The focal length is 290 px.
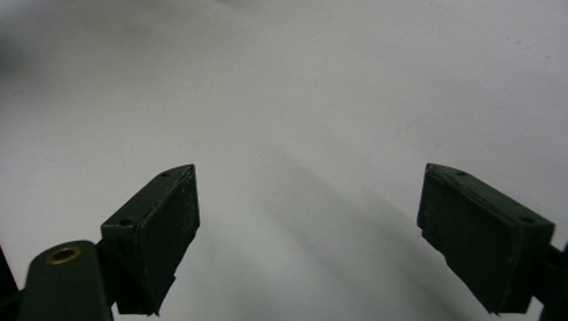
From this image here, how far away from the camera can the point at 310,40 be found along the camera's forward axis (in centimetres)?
17.7

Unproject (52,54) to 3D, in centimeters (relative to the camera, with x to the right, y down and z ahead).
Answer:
(-17.4, -8.1, 21.9)

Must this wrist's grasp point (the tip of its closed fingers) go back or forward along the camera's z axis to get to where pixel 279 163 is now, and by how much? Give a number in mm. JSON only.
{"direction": "forward", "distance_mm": 34}

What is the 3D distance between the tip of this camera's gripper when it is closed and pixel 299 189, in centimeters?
2.7

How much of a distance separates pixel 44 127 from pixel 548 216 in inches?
10.77

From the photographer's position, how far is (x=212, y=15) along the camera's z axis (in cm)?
20.4

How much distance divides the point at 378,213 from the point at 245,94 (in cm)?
9.8

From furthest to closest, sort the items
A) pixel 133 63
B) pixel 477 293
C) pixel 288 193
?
1. pixel 133 63
2. pixel 288 193
3. pixel 477 293

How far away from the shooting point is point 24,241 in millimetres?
153

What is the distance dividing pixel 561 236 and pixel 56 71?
30.3 centimetres

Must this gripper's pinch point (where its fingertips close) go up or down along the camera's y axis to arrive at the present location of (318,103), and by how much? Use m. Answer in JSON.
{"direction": "up", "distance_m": 0.039}

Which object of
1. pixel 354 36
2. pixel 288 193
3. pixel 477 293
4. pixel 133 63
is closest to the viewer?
pixel 477 293

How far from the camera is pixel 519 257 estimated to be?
0.199 feet

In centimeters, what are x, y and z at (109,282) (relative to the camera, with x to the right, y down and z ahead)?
(-4.0, 2.8, 6.6)

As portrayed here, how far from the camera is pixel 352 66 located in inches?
6.44

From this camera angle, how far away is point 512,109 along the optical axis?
5.37 inches

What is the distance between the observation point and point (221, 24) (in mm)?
198

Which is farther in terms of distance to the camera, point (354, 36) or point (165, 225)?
point (354, 36)

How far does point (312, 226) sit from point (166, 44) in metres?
0.160

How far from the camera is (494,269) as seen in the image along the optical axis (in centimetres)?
6.6

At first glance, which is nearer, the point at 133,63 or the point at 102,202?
the point at 102,202

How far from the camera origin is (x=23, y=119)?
0.194m

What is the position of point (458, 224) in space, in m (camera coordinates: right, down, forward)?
(0.047, 0.017, 0.076)

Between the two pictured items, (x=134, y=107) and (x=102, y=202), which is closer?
(x=102, y=202)

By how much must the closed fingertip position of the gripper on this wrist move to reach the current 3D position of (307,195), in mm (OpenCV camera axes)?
(3, 8, 24)

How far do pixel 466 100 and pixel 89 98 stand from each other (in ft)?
0.737

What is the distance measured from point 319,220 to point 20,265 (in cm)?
15.3
